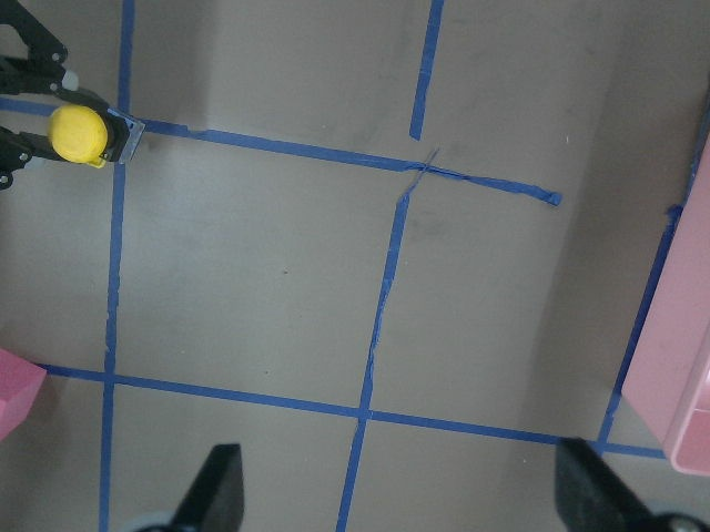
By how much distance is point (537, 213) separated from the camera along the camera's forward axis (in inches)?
17.59

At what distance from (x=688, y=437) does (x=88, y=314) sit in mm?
543

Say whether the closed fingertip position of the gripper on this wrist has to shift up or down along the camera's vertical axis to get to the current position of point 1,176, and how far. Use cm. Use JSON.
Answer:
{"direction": "up", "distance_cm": 11.4}

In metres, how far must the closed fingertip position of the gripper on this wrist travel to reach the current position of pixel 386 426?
0.35

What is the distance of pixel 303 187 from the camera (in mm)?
440

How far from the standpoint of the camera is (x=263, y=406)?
1.618 feet

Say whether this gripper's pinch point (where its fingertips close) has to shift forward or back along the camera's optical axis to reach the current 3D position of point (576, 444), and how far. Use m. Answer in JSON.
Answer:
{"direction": "back", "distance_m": 0.022}

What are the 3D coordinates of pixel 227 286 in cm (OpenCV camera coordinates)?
(-11.5, 1.7, 46.2)

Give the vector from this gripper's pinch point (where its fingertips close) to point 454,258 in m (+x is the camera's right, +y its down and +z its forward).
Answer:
(0.075, -0.066, 0.297)

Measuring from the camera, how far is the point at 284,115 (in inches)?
16.73

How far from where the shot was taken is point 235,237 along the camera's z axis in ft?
1.48

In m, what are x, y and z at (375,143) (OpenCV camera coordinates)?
(0.016, -0.104, 0.431)

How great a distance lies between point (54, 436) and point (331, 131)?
0.40 meters

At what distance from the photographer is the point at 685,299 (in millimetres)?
417

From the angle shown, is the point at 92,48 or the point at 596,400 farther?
the point at 596,400

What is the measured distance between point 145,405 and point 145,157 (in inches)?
9.17

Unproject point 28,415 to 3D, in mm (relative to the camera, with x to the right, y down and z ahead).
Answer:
(-316, 142, 495)

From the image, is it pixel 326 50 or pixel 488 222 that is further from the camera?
pixel 488 222

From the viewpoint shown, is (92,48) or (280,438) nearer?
(92,48)

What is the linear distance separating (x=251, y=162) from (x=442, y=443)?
0.32 m

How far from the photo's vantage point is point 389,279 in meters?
0.46

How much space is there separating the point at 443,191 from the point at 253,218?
0.17m

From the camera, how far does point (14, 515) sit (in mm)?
524

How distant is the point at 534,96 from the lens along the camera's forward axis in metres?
0.42

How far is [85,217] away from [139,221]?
4.6cm
